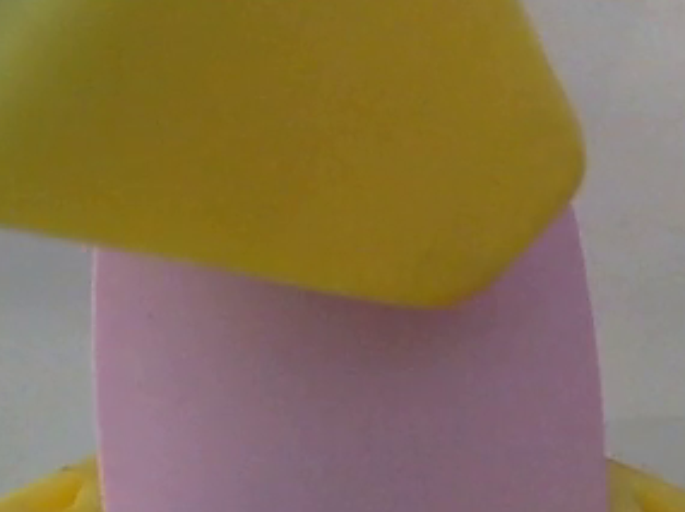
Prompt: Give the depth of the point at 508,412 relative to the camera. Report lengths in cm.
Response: 7.9

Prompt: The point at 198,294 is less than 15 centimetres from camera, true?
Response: yes

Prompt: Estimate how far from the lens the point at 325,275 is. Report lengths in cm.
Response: 6.2

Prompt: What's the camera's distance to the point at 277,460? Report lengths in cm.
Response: 7.7

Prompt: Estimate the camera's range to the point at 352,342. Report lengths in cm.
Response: 7.9

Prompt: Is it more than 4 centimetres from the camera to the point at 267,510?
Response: yes

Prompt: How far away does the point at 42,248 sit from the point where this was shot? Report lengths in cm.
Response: 37.3

